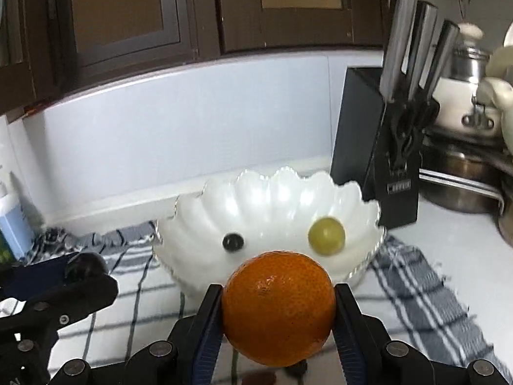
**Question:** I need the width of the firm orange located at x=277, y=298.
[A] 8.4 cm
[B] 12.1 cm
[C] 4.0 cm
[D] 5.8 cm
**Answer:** C

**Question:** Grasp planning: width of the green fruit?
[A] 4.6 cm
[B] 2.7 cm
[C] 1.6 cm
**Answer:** A

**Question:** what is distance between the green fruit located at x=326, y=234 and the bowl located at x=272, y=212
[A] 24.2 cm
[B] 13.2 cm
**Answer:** B

